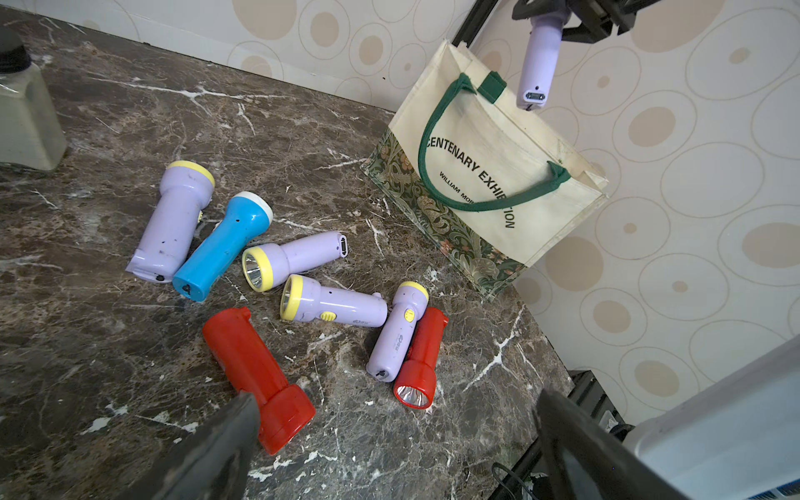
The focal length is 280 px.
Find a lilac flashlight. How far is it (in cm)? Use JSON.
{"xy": [187, 181], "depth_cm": 28.9}
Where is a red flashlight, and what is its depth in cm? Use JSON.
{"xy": [246, 360], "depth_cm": 24.0}
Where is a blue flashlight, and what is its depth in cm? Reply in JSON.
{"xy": [248, 214], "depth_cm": 30.5}
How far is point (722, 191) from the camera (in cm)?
41.3
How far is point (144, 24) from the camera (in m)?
0.433
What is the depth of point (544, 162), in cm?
35.1
